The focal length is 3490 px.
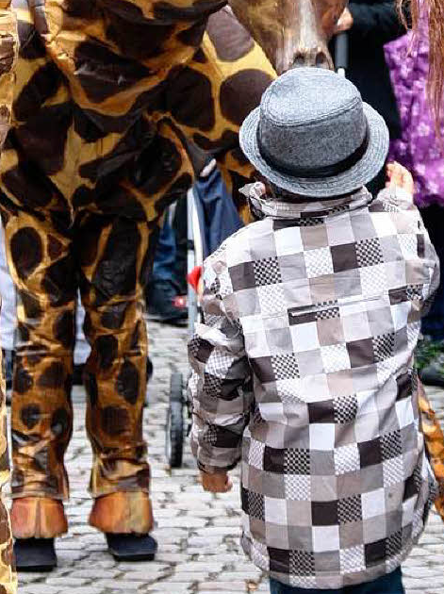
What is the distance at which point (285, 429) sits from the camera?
7433mm

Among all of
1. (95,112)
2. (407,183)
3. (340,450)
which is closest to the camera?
(340,450)

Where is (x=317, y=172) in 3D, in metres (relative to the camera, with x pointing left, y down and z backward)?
(-0.20, -0.27, -7.46)

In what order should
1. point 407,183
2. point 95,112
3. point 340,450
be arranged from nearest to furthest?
point 340,450 < point 407,183 < point 95,112

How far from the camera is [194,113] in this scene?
35.6ft

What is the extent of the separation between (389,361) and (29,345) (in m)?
4.38

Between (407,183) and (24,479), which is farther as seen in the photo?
(24,479)

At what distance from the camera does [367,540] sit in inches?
295

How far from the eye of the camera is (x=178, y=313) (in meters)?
20.6

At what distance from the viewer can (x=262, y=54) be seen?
10849 mm

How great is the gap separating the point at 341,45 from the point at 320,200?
783cm

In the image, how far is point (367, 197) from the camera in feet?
25.1

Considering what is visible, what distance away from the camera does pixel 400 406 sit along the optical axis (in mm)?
7566

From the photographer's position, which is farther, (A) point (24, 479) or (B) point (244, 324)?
(A) point (24, 479)

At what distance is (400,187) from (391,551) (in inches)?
50.4

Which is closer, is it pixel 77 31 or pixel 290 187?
pixel 290 187

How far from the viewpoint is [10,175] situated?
1114 cm

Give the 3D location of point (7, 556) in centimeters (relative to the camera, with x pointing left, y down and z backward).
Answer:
(43, 52, -700)

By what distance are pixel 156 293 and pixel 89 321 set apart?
8.74 m

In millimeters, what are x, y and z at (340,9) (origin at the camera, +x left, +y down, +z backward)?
(-303, -731, -8886)

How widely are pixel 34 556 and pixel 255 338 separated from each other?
4304 mm

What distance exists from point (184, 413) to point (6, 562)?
29.3 ft

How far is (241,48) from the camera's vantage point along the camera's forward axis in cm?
1076
